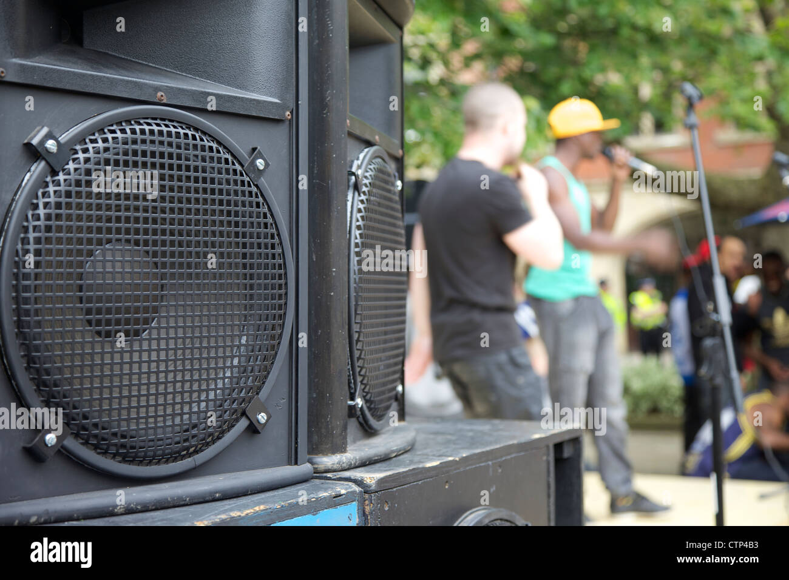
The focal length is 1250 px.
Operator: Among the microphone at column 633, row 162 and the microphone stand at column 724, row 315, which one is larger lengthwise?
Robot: the microphone stand
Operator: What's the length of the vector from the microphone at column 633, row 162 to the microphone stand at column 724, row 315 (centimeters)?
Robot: 70 cm
